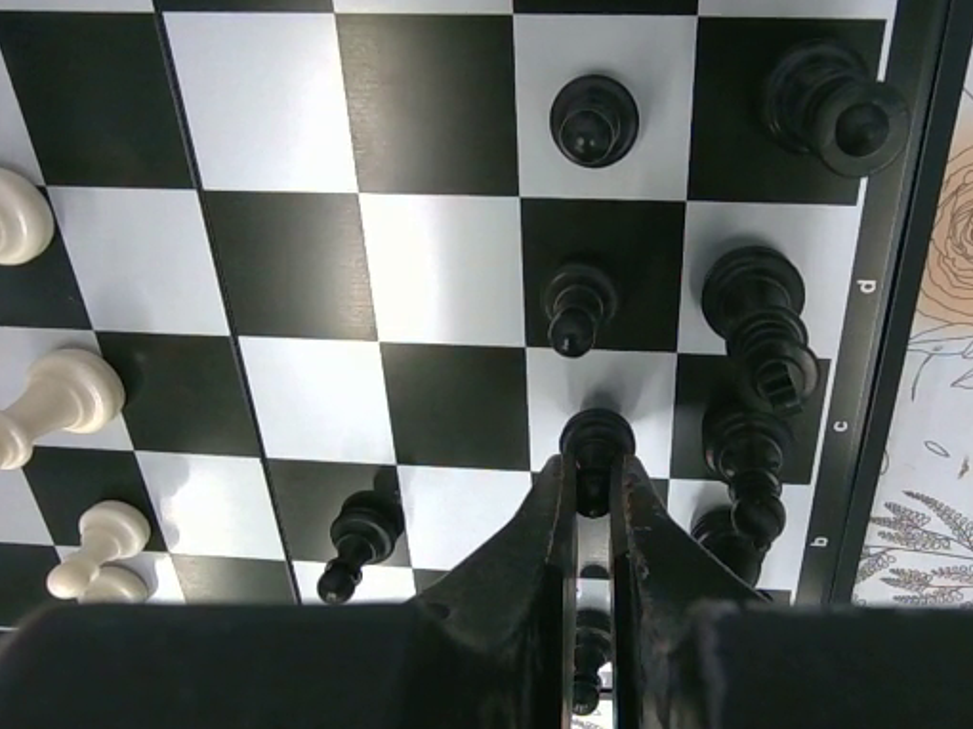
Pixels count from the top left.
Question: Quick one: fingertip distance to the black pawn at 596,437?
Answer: approx. 10 mm

